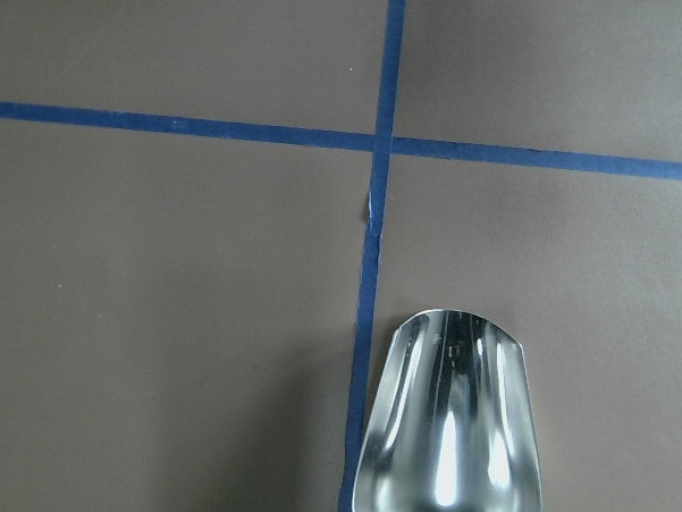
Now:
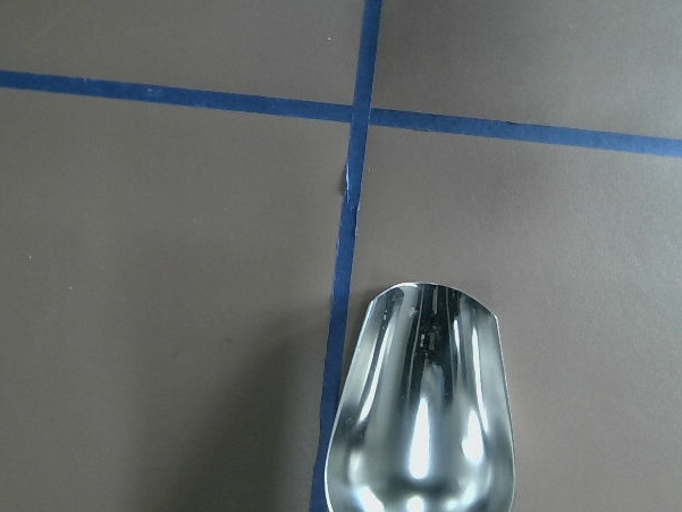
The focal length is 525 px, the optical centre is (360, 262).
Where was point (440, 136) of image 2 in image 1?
[462, 164]
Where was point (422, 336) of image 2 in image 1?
[447, 363]
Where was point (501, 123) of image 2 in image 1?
[522, 150]
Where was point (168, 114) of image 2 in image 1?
[193, 145]
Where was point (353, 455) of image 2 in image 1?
[379, 482]
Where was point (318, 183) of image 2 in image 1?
[341, 211]
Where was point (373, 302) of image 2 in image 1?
[399, 330]
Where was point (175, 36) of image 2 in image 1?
[200, 69]
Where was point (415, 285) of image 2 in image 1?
[440, 312]
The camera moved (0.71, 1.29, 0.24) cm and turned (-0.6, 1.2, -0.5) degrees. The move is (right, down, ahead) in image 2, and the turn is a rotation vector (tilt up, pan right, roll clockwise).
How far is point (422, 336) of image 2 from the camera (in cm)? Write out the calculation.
Same point in image 1: (447, 363)
Lens distortion: small
With the camera's turn undone = (447, 363) rotated by (0.6, -1.2, 0.5) degrees = (435, 358)
Disparity in y = 358 - 336 = 22 px
Pixels from centre = 358 - 262 = 96 px
Depth = (focal length × move down - pixels from centre × move ahead) / disparity = (525 × 1.29 - 96 × 0.24) / 22 = (677.25 - 23.04) / 22 = 654.21 / 22 = 29.7 cm
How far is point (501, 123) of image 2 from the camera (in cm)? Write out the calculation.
Same point in image 1: (522, 150)
Lens distortion: small
With the camera's turn undone = (522, 150) rotated by (0.6, -1.2, 0.5) degrees = (511, 146)
Disparity in y = 146 - 123 = 23 px
Pixels from centre = 146 - 262 = -116 px
Depth = (focal length × move down - pixels from centre × move ahead) / disparity = (525 × 1.29 - (-116) × 0.24) / 23 = (677.25 - (-27.84)) / 23 = 705.09 / 23 = 30.7 cm
